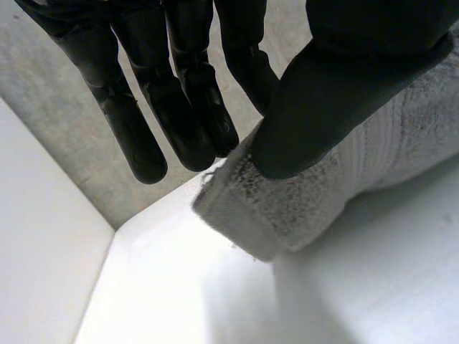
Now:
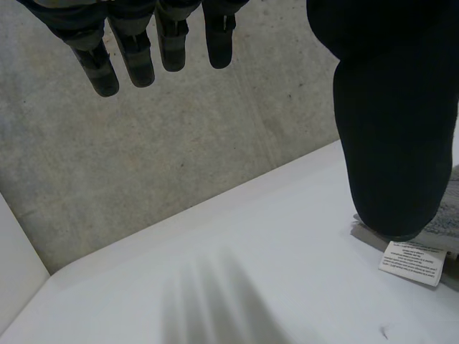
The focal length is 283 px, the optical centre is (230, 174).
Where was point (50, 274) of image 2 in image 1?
[115, 229]
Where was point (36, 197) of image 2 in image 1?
[88, 165]
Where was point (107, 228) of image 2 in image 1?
[155, 185]
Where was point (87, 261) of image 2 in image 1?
[145, 215]
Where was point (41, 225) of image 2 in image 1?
[98, 189]
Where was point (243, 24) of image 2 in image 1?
out of view
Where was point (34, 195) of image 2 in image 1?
[86, 163]
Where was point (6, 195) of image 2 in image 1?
[63, 166]
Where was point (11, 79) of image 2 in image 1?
[42, 55]
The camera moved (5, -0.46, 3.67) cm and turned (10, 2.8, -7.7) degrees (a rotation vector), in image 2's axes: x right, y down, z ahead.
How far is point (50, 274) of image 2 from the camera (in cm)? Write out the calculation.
In image 1: (115, 229)
Lens distortion: small
Corrected for the turn = (115, 229) rotated by (-10, -2.8, 7.7) degrees = (82, 266)
Shift in x = 82 - 50 = 32 px
Pixels from centre = 82 - 230 = -148 px
Depth = (focal length * move right - pixels from centre * move ahead) / shift = (283 * 5 - (-148) * 3.67) / 32 = (1415 - (-543.16)) / 32 = 1958.16 / 32 = 61.2 cm
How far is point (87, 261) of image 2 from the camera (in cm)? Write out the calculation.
In image 1: (145, 215)
Lens distortion: small
Corrected for the turn = (145, 215) rotated by (-10, -2.8, 7.7) degrees = (118, 255)
Shift in x = 118 - 87 = 31 px
Pixels from centre = 118 - 230 = -112 px
Depth = (focal length * move right - pixels from centre * move ahead) / shift = (283 * 5 - (-112) * 3.67) / 31 = (1415 - (-411.04)) / 31 = 1826.04 / 31 = 58.9 cm
